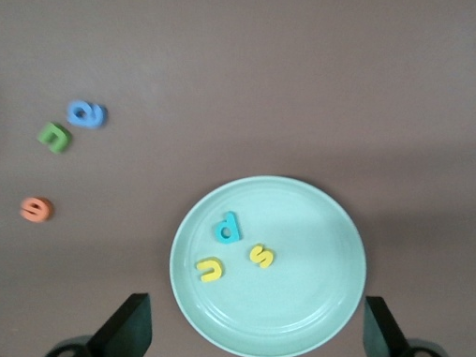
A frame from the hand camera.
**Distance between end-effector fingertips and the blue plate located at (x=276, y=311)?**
The separation between the fingertips and the blue plate measures 25.0 cm.

